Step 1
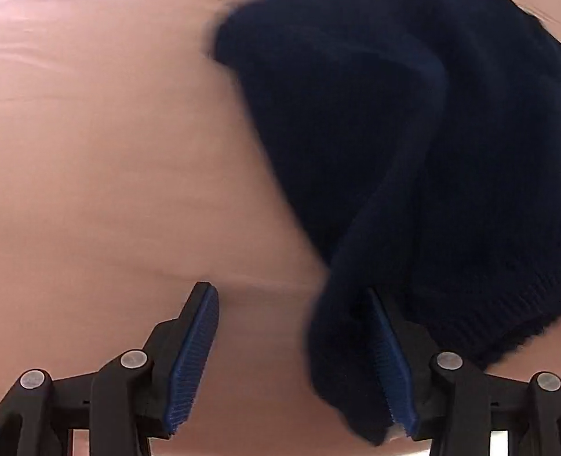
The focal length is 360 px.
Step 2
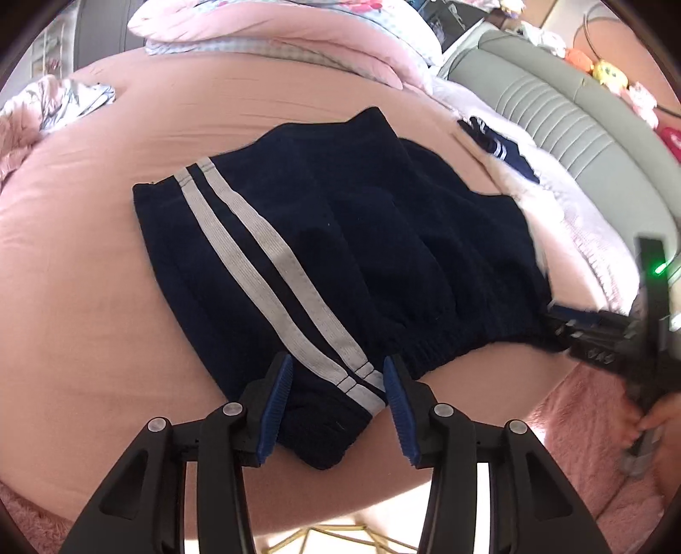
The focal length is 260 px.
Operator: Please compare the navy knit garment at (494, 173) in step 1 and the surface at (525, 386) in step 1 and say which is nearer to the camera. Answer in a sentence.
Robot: Between the navy knit garment at (494, 173) in step 1 and the surface at (525, 386) in step 1, the one closer to the camera is the surface at (525, 386) in step 1.
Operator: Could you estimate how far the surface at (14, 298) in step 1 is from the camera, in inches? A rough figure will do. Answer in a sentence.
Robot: From where the picture was taken, the surface at (14, 298) in step 1 is about 5 inches away.
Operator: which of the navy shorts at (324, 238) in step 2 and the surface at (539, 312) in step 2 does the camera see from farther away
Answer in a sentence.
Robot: From the camera's viewpoint, the farther of the navy shorts at (324, 238) in step 2 and the surface at (539, 312) in step 2 is the surface at (539, 312) in step 2.
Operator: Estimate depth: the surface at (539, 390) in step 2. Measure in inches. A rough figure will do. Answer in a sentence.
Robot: By my estimate, the surface at (539, 390) in step 2 is 6 inches from the camera.
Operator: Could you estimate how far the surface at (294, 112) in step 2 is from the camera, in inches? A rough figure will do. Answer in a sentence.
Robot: The image puts the surface at (294, 112) in step 2 at a depth of 11 inches.
